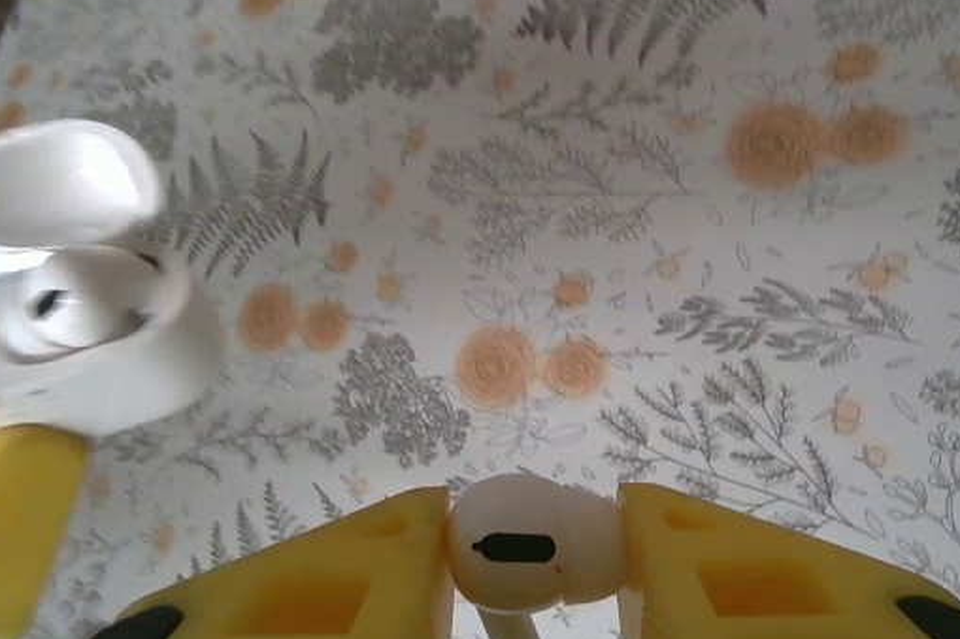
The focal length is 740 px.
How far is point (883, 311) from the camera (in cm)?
31.3
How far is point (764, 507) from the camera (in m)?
0.305
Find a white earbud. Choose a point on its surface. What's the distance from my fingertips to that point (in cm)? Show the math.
Where the fingertips would meet: at (535, 521), depth ≈ 9.3 cm
White earbud: at (534, 543), depth ≈ 7.9 cm
Forward = object depth - fingertip depth = 7.9 - 9.3 = -1.4 cm
Right of the fingertips ≈ 0.0 cm
Down from the fingertips ≈ -0.3 cm
Straight-line distance = √(forward² + right² + down²) = √((-1.4)² + 0.0² + (-0.3)²) = 1.4 cm
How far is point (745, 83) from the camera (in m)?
0.369
